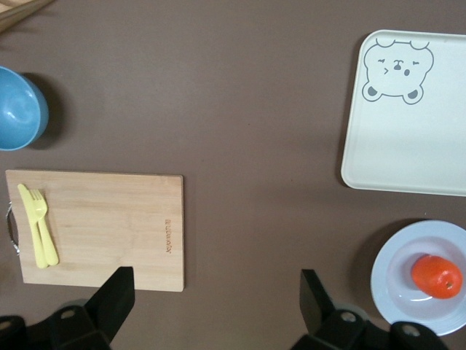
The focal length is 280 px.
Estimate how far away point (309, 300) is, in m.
0.13
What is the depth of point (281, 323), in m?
0.59
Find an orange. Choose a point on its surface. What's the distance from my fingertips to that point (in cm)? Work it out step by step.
Where the fingertips would meet: pixel (217, 285), depth ~ 16.4 cm
Orange: pixel (435, 275), depth ~ 50.3 cm
Forward = object depth - fingertip depth = 50.3 - 16.4 = 33.9 cm
Right of the fingertips ~ 37.1 cm
Down from the fingertips ~ 11.2 cm
Distance = sqrt(forward**2 + right**2 + down**2) = sqrt(33.9**2 + 37.1**2 + 11.2**2) = 51.5 cm
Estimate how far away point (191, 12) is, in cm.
46.1
